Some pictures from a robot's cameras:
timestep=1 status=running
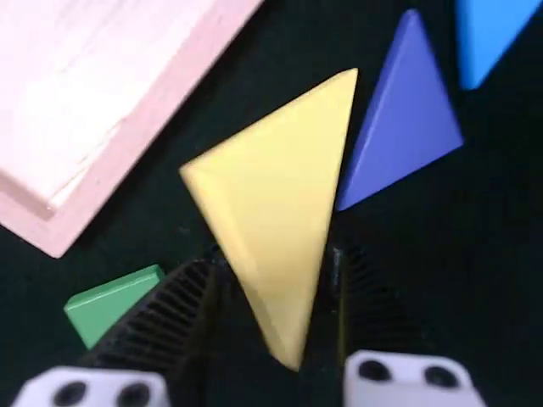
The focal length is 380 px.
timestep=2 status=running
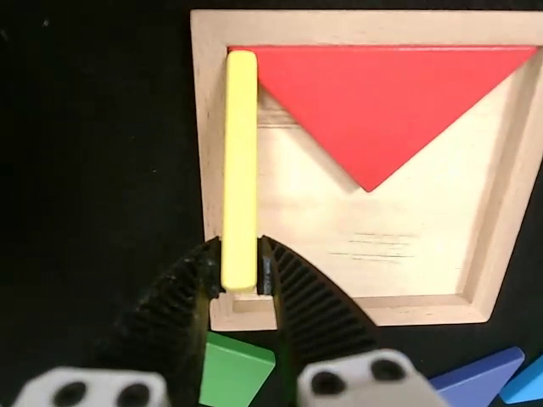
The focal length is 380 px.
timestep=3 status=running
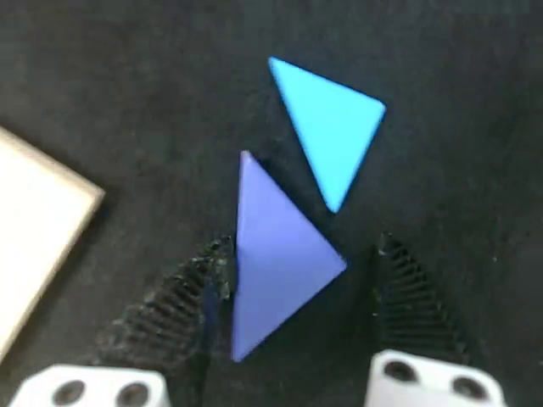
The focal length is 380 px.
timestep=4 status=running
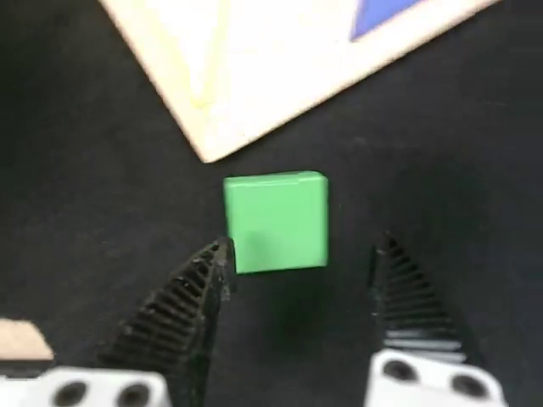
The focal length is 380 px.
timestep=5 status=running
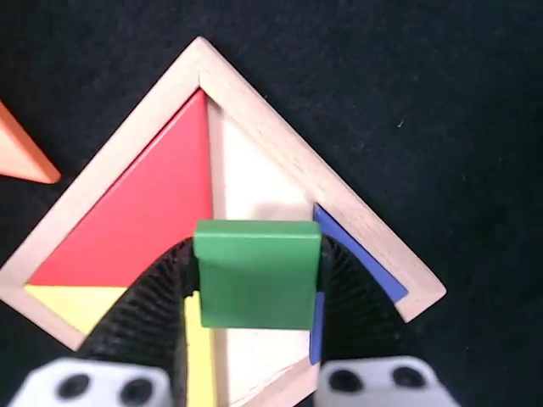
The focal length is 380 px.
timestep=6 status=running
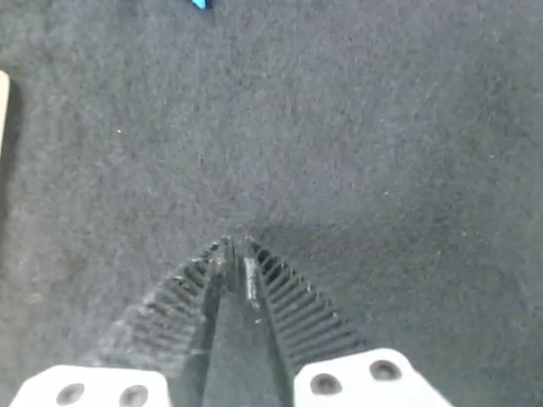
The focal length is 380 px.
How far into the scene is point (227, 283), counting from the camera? Approx. 12.1 centimeters
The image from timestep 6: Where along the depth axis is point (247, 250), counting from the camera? Approx. 12.4 centimeters
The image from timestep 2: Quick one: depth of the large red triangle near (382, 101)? Approx. 12.8 centimeters
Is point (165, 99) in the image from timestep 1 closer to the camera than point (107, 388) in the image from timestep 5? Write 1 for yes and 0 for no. 0
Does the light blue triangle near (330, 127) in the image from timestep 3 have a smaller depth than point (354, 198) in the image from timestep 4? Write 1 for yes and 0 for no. 1
